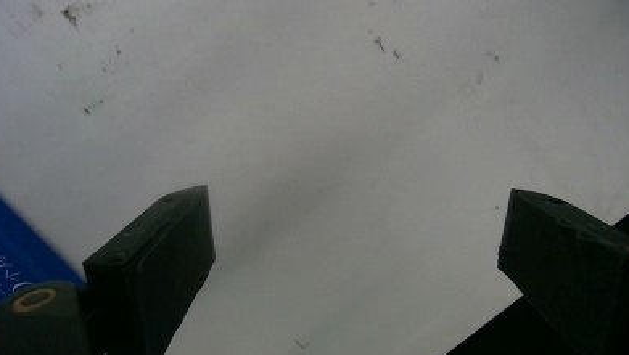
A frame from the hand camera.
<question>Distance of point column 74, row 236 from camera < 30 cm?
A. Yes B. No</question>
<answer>A. Yes</answer>
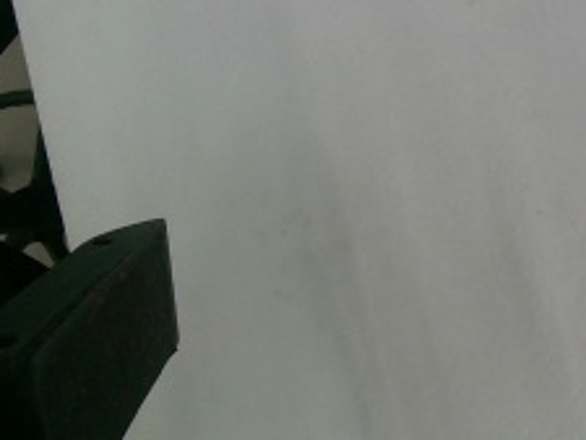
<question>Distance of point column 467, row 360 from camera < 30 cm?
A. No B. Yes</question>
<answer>B. Yes</answer>
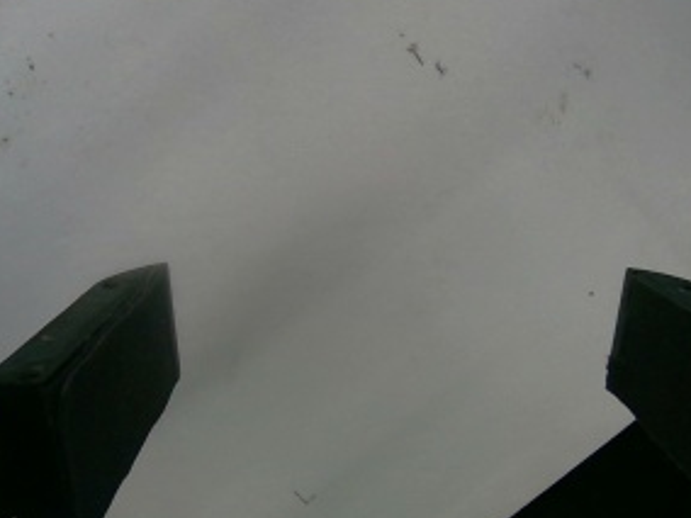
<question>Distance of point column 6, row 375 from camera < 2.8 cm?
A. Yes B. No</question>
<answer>B. No</answer>
